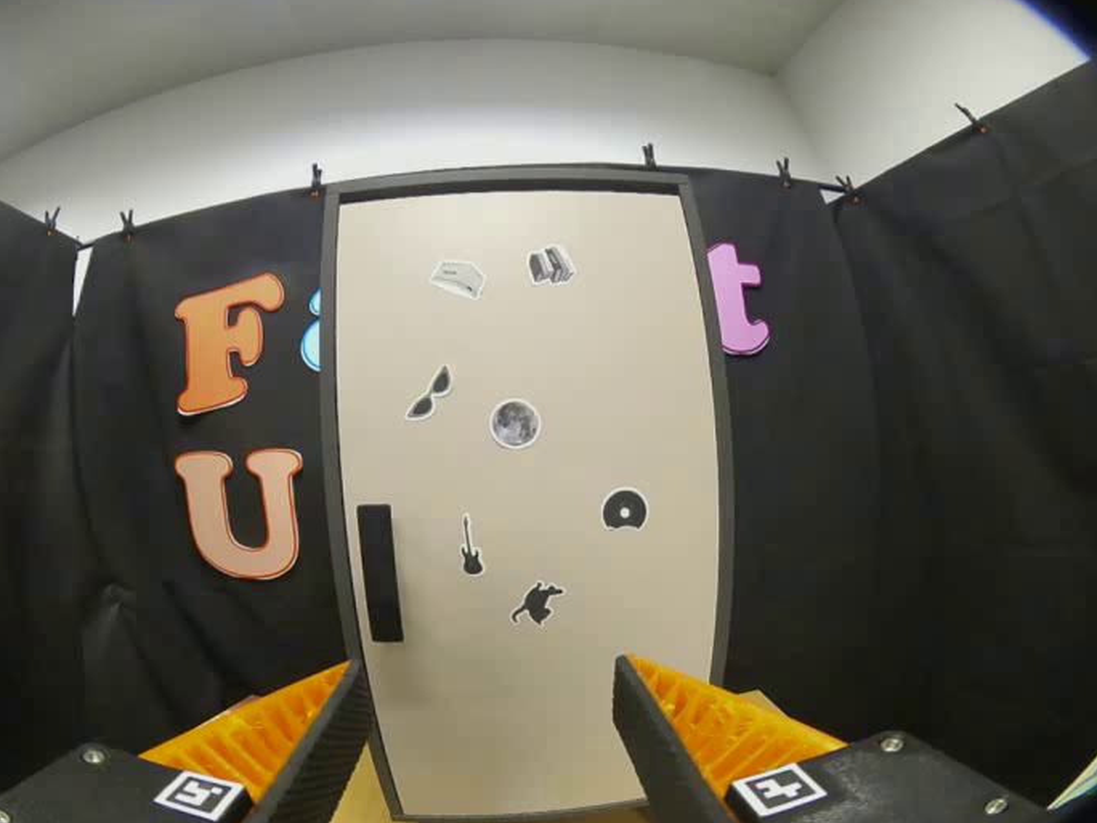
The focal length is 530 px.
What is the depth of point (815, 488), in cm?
102.4
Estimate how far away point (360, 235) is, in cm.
48.2
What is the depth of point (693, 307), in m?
0.476
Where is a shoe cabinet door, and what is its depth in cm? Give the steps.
Position in the image: (528, 493)
Edge pixels: (340, 498), (730, 490)
Size in pixels = √((730 − 340)² + (498 − 490)²) = 390 px
Actual size ≈ 37.9 cm
Distance = focal length × actual size ÷ size in pixels = 530 × 37.9 ÷ 390 = 51.5 cm
